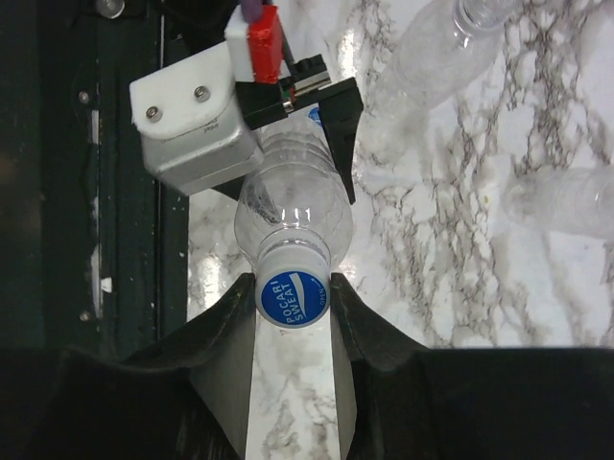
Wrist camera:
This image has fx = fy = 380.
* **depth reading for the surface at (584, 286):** 43.2 centimeters
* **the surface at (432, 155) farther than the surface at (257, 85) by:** 28.0 centimeters
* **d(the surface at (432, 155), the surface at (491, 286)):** 16.4 centimeters
